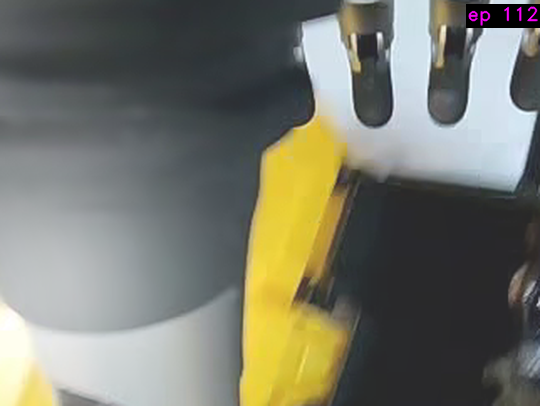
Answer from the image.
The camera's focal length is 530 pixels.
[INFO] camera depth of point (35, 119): 49 millimeters
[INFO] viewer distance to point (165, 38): 47 millimeters
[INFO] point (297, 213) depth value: 446 millimeters
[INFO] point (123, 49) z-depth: 46 millimeters
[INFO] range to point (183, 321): 65 millimeters
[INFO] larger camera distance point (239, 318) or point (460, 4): point (460, 4)
